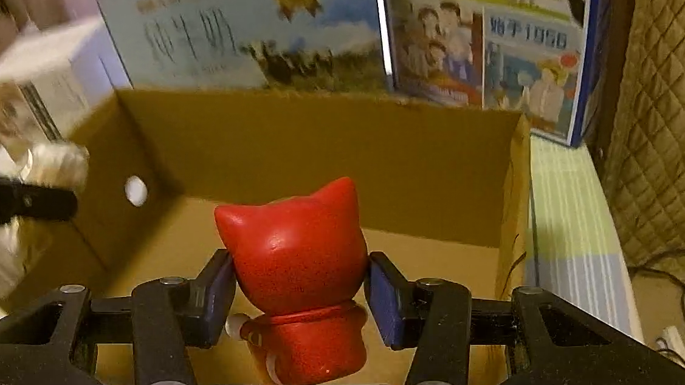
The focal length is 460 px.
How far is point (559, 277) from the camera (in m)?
0.291
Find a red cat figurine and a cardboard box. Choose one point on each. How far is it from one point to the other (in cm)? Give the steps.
Red cat figurine: pixel (299, 254), depth: about 12.0 cm
Cardboard box: pixel (441, 178), depth: about 30.4 cm
Gap in the image plane: about 9.8 cm
Depth gap = 30.4 - 12.0 = 18.4 cm
Straight-line distance = sqrt(gap in the image plane^2 + depth gap^2) = sqrt(9.8^2 + 18.4^2) = 20.8 cm
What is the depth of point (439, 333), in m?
0.074
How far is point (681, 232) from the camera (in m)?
0.499
